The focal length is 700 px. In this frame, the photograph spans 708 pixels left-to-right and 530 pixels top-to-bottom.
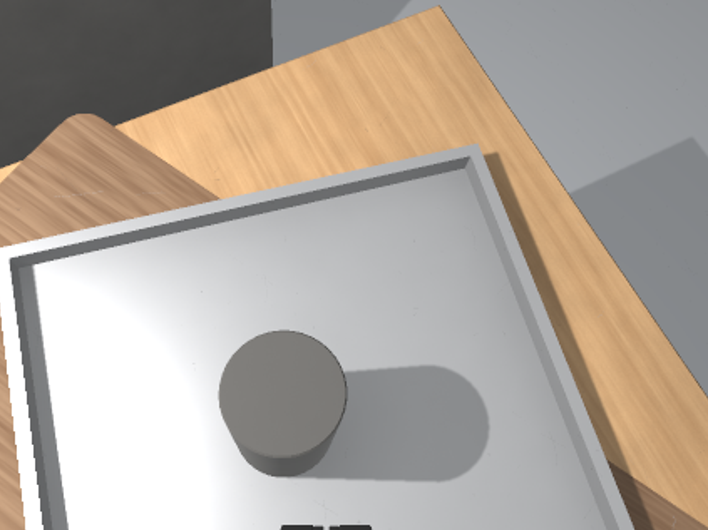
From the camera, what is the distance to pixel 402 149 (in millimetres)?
386

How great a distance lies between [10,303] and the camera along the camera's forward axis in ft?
1.043

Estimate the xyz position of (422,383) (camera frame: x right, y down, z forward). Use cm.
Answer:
(3.3, 5.7, 33.5)

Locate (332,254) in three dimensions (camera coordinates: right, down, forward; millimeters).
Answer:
(-11, -5, 355)

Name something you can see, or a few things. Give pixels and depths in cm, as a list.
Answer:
- cylinder (283, 402): 24.7 cm
- tray (412, 345): 34.2 cm

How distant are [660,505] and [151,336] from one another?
0.250m

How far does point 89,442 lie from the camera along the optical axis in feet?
1.021

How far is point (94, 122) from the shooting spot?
0.375 metres

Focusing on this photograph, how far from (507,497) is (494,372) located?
5.8 centimetres

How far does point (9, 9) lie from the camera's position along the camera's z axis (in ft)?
2.011

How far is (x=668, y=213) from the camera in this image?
1101mm

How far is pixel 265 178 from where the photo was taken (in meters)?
0.372

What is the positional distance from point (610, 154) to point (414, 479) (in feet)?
3.081

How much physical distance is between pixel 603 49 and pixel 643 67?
7.3 cm

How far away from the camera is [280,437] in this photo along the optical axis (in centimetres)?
24.3

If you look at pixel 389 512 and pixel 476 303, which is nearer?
pixel 389 512
